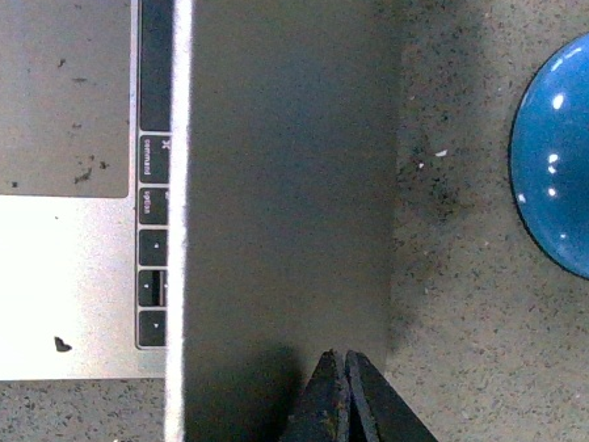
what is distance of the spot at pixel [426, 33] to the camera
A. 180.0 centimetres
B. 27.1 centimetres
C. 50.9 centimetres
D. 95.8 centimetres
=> B.
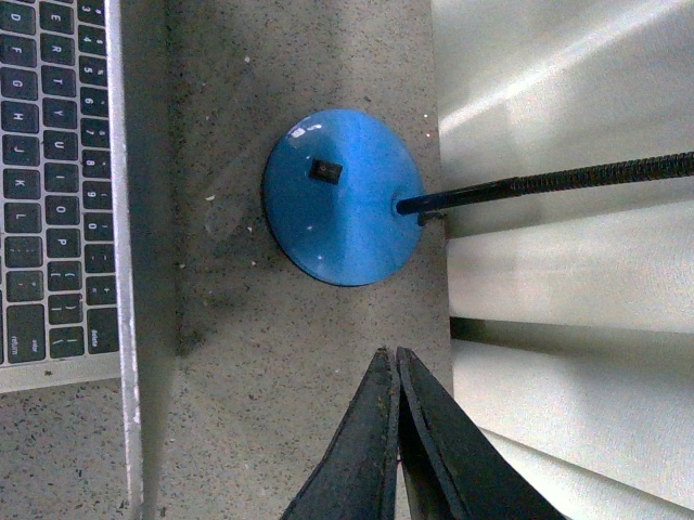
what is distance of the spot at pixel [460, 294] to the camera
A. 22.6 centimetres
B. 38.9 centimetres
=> B.
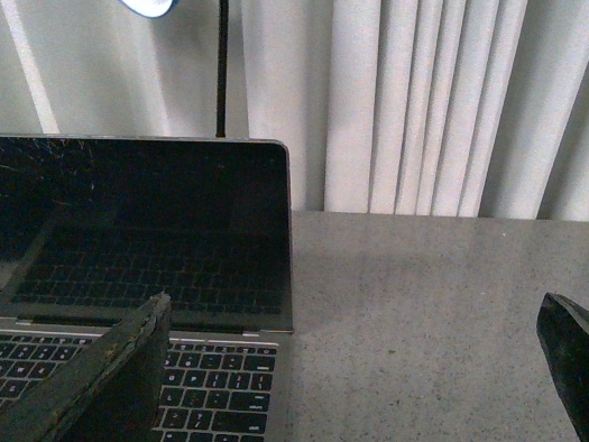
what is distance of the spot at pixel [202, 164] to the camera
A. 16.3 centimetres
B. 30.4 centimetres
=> B.
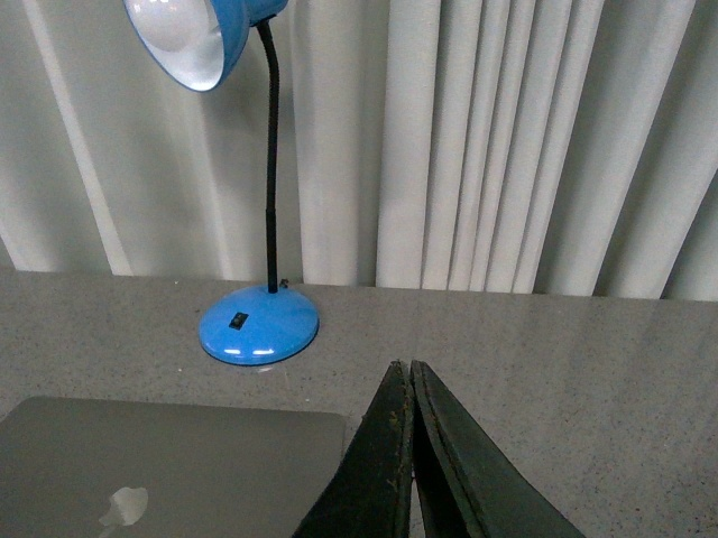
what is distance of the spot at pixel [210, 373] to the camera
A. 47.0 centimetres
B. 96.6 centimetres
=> A.
